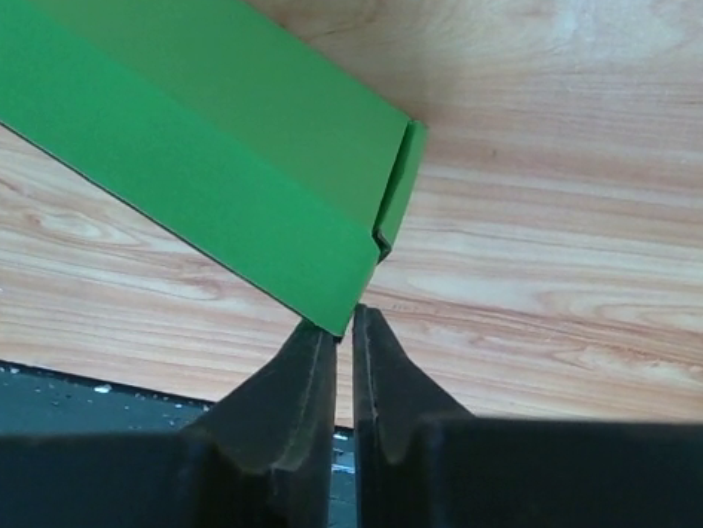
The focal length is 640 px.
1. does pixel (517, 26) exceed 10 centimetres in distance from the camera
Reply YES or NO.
YES.
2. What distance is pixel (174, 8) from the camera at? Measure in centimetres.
Approximately 15.8 centimetres.
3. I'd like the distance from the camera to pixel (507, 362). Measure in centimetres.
Around 24.0 centimetres.
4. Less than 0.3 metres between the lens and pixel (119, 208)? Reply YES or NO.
YES.
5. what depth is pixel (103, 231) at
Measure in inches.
Roughly 9.5 inches.
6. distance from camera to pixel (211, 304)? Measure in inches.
I'd say 9.8 inches.
